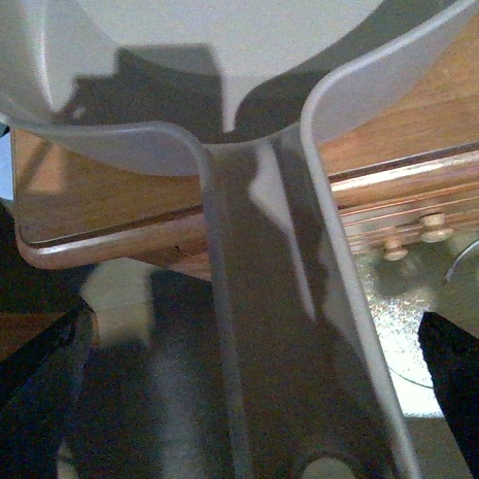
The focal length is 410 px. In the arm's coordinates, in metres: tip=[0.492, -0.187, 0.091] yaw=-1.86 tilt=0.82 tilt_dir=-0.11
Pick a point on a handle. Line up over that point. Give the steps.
Handle: pixel (280, 336)
Going straight down, the gripper lands at: (253, 323)
Gap right in the picture ≈ 0.007 m
Gap up in the picture ≈ -0.003 m
Picture right, in the arm's axes = (cos(yaw), sin(yaw)) = (cos(-1.86), sin(-1.86)) = (-0.285, -0.958)
Picture up, in the arm's axes = (-sin(yaw), cos(yaw)) = (0.958, -0.285)
Move = gap right × picture right + gap up × picture up = 0.007 × (-0.285, -0.958) + (-0.003) × (0.958, -0.285) = (-0.005, -0.006) m
Target = tip + move = (0.492, -0.187) + (-0.005, -0.006) = (0.487, -0.193) m
Distance to move = √((-0.005)² + (-0.006)²) = 0.008 m
Already lined up (within 0.02 m)? 0.008 < 0.02, so yes
